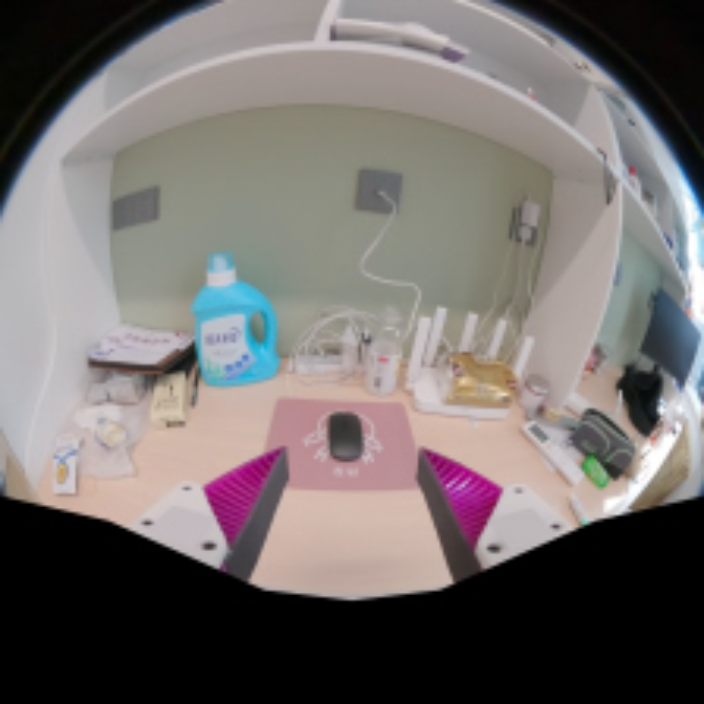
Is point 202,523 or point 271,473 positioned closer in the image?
point 202,523

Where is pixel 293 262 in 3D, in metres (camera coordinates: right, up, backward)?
(-0.127, 0.193, -0.568)

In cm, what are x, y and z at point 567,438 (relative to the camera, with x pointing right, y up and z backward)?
(50.5, -20.5, -46.9)

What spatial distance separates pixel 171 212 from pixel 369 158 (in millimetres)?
461

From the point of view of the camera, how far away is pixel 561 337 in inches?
20.83

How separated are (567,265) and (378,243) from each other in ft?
1.552

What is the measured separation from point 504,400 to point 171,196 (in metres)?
0.867

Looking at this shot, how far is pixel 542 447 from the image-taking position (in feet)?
1.442

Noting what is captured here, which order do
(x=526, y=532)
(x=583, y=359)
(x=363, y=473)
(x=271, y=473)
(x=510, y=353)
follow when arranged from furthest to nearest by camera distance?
1. (x=510, y=353)
2. (x=583, y=359)
3. (x=363, y=473)
4. (x=271, y=473)
5. (x=526, y=532)

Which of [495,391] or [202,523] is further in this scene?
[495,391]

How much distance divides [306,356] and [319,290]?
0.159 meters

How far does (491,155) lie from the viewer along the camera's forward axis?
449 mm

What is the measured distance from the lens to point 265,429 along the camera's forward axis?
47.0cm

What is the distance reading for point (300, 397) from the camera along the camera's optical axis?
55.4 centimetres

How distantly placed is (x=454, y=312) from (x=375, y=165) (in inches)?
15.65

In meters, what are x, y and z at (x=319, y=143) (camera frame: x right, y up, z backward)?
(-0.068, 0.423, -0.437)

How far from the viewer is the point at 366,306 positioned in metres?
0.631

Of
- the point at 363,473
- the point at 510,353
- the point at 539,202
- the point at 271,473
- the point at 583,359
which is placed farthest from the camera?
the point at 510,353

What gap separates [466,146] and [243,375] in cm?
71.3

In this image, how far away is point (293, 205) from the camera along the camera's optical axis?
506 mm

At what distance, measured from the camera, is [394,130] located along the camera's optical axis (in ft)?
1.402

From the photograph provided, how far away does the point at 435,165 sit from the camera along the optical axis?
470 mm

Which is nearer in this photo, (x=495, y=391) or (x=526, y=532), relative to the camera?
(x=526, y=532)
